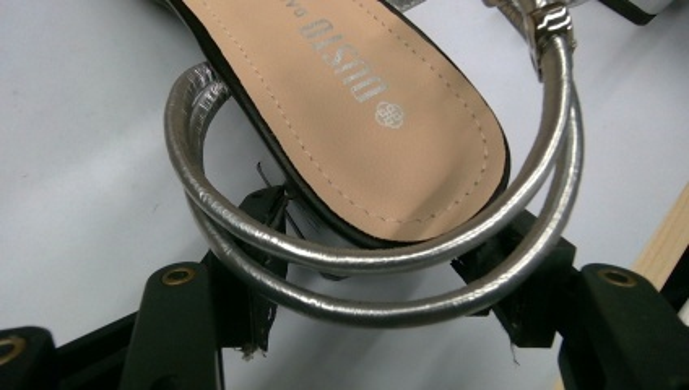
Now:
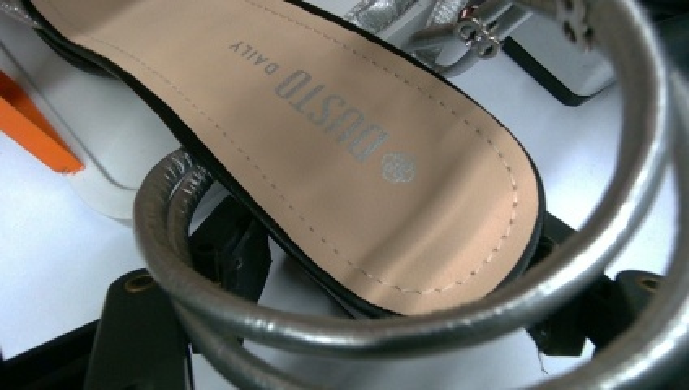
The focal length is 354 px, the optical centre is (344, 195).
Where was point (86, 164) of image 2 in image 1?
out of view
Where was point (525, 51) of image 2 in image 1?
out of view
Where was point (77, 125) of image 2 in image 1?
out of view
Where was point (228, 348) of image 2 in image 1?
on the gripper
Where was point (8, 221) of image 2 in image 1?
out of view
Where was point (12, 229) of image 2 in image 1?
out of view
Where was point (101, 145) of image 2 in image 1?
out of view
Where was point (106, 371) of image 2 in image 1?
on the gripper
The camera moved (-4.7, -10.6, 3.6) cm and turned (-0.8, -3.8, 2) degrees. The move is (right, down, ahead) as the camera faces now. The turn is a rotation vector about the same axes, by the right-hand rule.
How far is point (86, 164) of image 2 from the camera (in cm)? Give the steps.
Same point in image 1: out of view, so can't triangulate
Depth by eye ≈ 11.1 cm
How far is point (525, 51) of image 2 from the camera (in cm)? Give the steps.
Same point in image 1: out of view, so can't triangulate
Depth by eye ≈ 14.0 cm
